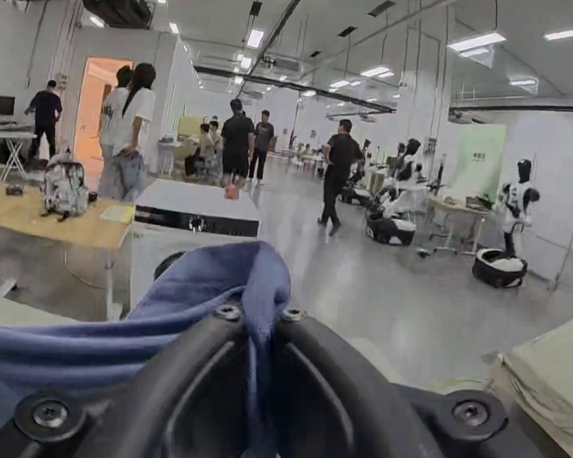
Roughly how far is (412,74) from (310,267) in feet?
17.367

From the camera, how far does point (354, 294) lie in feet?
8.709

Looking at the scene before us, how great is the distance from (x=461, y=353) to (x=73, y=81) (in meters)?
7.506

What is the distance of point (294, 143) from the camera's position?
284.26 inches

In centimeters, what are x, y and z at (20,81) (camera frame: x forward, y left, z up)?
(351.9, 519.2, 259.0)

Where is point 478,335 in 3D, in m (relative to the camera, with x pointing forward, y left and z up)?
(2.136, -1.651, -0.992)

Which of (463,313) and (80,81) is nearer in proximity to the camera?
(463,313)

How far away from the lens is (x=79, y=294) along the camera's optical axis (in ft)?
5.382

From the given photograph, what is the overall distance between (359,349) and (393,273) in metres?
2.437

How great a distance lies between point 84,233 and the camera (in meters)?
1.001

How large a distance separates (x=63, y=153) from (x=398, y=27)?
742.8 cm

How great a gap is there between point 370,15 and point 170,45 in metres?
5.548

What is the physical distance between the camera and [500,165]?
3672 mm

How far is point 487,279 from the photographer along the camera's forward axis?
309.7 centimetres

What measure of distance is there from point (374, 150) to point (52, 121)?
23.071 ft

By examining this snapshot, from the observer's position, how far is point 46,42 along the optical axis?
3.475 m

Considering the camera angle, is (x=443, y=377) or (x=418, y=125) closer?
(x=443, y=377)

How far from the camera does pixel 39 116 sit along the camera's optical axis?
12.411 ft

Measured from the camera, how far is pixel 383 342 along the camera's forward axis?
2.005m

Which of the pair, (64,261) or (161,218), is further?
(64,261)

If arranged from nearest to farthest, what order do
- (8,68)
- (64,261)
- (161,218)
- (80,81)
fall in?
(161,218) < (64,261) < (8,68) < (80,81)

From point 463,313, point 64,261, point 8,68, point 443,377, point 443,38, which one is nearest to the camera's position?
point 443,377

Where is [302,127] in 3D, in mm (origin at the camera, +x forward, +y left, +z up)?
(7113, -446, 2561)
